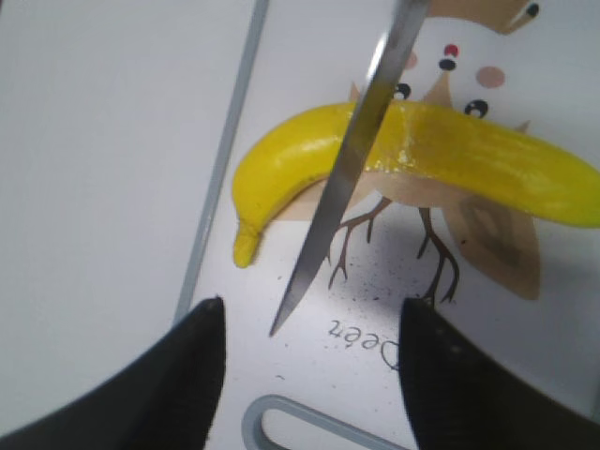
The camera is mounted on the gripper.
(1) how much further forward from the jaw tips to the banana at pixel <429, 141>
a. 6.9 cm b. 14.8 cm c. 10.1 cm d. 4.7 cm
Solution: c
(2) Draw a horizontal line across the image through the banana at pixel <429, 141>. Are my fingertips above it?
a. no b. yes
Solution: a
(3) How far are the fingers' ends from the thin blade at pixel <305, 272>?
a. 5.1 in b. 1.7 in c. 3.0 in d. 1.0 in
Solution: a
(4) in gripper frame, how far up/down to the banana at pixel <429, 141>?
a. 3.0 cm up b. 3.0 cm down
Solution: a
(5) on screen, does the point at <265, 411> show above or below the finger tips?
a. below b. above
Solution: a
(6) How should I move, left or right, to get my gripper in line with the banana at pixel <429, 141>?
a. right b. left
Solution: a
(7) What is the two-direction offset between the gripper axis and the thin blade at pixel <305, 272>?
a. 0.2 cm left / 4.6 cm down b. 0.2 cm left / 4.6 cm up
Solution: a
